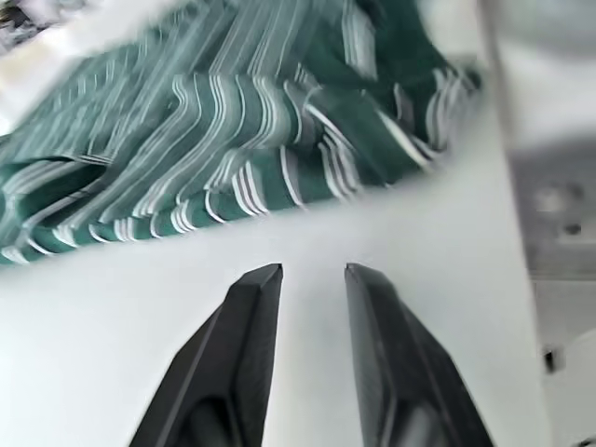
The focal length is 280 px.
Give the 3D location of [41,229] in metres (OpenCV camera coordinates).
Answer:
(-0.169, -0.009, 0.181)

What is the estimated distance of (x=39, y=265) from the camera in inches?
7.63

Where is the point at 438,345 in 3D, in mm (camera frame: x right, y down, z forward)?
(30, 23, 63)

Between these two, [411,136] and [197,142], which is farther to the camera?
[197,142]

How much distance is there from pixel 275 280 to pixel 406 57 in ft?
0.406

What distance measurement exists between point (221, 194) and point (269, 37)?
132 millimetres

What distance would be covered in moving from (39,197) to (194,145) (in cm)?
10.7

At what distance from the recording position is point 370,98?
120mm

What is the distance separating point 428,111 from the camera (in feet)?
0.384

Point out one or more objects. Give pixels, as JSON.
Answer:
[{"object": "cloth", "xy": [234, 141]}]

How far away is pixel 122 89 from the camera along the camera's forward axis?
27.7 centimetres

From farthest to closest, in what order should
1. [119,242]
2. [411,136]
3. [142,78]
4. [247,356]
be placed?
[142,78], [119,242], [411,136], [247,356]

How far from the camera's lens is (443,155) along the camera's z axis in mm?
117

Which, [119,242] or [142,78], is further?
[142,78]

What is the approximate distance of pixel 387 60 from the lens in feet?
0.441

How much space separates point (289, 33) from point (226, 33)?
73 millimetres

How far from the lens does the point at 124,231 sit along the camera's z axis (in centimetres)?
17.1

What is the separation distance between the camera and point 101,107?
277 mm
